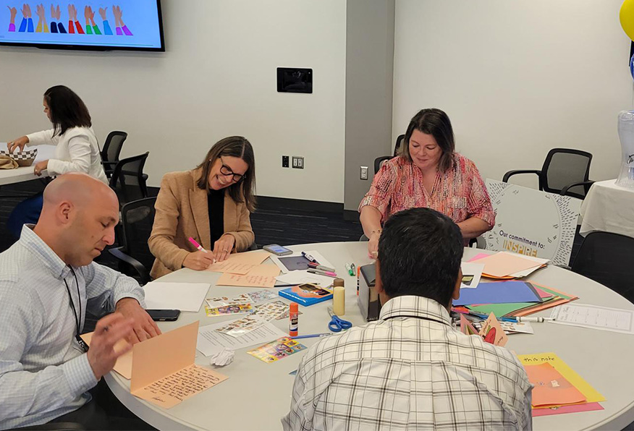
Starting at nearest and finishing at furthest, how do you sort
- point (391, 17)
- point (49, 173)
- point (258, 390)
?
point (258, 390) → point (49, 173) → point (391, 17)

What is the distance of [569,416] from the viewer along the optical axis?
5.20 feet

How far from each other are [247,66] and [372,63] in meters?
1.45

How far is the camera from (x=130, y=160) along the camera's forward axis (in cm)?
453

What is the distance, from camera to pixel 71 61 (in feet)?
23.8

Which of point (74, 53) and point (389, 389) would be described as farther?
point (74, 53)

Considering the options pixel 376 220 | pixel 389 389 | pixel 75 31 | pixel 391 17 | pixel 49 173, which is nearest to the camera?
pixel 389 389

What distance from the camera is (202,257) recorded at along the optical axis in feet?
8.66

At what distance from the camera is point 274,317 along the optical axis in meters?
2.18

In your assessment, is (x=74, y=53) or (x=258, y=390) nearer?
(x=258, y=390)

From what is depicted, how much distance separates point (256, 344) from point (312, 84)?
15.6 ft

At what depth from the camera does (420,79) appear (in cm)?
602

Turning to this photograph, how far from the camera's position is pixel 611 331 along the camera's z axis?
6.81ft

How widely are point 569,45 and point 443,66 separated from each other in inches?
45.0

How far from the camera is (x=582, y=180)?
5113 mm

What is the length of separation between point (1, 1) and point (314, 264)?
21.1 feet

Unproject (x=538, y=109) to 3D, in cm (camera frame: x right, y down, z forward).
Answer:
(207, -99, 564)

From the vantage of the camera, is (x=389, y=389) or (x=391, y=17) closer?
(x=389, y=389)

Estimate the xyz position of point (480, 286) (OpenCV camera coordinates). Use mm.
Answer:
(664, 287, 2453)

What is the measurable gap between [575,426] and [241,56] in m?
5.70

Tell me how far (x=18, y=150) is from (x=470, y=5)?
4192mm

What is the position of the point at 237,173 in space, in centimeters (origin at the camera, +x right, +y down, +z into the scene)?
(-39, -21, 298)

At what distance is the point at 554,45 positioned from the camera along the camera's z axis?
5.46m
